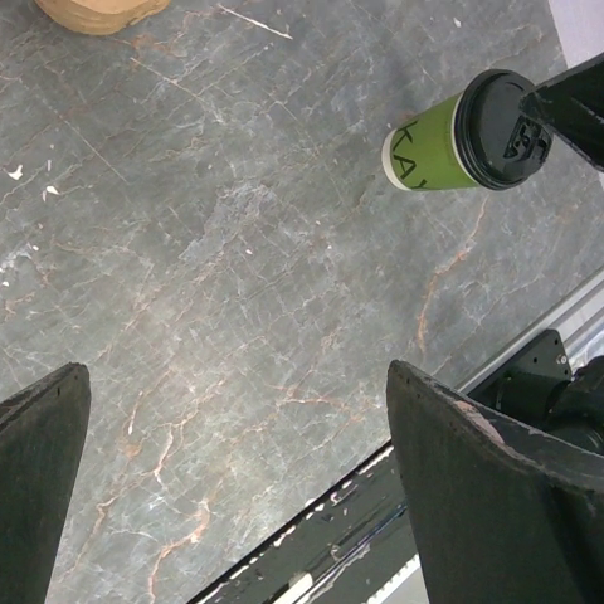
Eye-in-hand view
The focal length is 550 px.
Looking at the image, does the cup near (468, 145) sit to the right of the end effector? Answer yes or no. Yes.
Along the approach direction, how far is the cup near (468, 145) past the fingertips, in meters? Along where the gripper points, the separation between its tips and the cup near (468, 145) is 0.266 m.
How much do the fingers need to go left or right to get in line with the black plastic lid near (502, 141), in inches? In the left-right direction, the black plastic lid near (502, 141) is displaced from the claw by 7.8 in to the right.
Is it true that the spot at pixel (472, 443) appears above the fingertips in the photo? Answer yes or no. No.
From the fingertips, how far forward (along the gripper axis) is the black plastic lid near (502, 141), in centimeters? The along-axis distance from the fingertips to the black plastic lid near (502, 141) works out to 27.0 cm.
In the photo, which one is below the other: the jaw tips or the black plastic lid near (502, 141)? In the photo, the jaw tips are below the black plastic lid near (502, 141).
